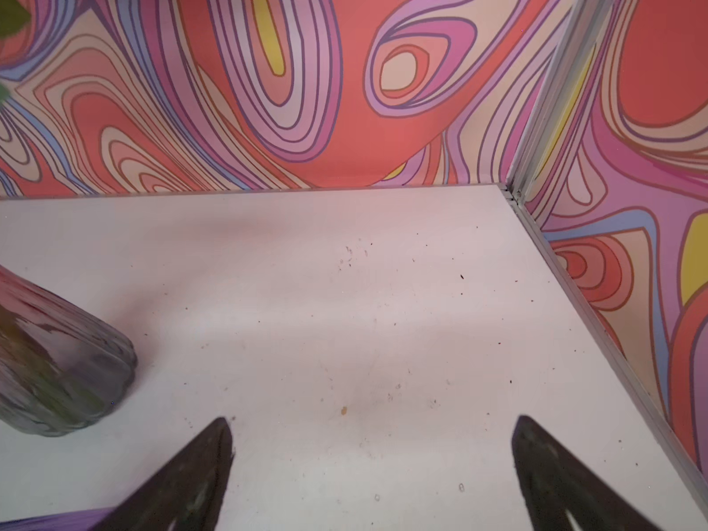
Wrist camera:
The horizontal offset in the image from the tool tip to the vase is 265 mm left.
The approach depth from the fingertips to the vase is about 128 mm.
